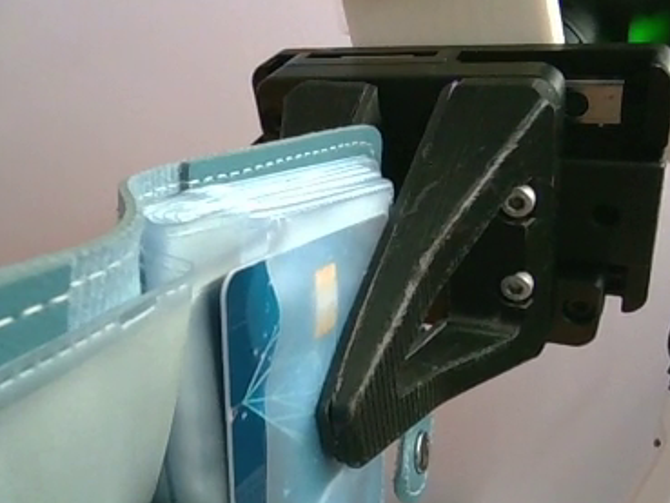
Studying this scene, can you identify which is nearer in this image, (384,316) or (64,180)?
(384,316)

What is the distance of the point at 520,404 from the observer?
0.772 metres

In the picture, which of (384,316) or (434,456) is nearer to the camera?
(384,316)

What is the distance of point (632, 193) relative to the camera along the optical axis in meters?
0.158

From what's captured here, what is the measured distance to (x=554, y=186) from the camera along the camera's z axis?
15.4cm

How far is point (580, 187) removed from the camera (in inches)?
6.38

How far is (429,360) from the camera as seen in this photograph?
143 mm

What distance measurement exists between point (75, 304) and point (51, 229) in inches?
32.09

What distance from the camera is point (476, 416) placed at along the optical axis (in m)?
0.783

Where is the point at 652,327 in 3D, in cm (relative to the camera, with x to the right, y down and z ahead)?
(32.9, 8.0, 73.3)

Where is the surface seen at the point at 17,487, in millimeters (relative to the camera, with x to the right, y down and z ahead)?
(-29, 21, 62)

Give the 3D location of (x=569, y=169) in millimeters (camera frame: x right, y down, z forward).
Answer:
(53, -18, 162)

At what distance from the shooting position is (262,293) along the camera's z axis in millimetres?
92

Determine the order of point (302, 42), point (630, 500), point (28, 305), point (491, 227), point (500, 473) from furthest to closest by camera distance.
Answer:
point (500, 473) → point (302, 42) → point (630, 500) → point (491, 227) → point (28, 305)

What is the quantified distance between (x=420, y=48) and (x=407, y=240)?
6.8cm

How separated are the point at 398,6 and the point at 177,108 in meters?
0.629

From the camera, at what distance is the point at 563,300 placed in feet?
0.557

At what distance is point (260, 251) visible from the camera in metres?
0.092

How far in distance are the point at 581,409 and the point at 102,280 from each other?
77.1 cm

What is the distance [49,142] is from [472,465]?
60.3 centimetres

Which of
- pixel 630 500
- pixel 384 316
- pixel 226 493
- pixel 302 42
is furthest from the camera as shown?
pixel 302 42

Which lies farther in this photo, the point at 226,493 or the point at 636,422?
the point at 636,422
